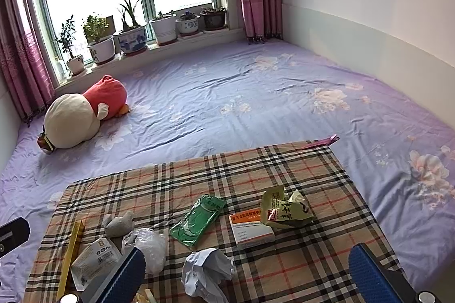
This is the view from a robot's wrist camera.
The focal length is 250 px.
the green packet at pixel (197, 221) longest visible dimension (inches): 3.4
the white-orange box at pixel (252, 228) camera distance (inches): 12.5
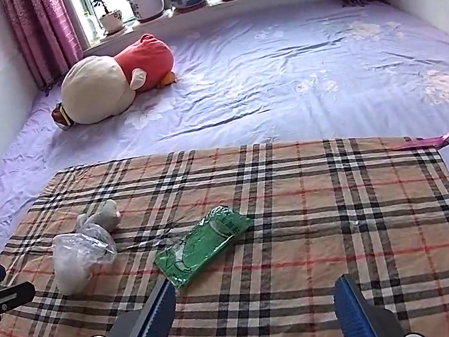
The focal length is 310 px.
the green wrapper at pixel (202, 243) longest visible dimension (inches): 3.5
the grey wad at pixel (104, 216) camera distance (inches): 12.0
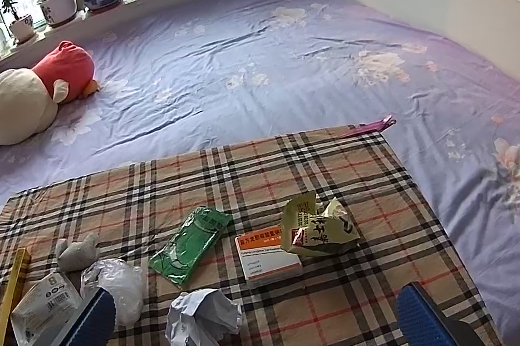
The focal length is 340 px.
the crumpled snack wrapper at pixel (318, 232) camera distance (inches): 11.0
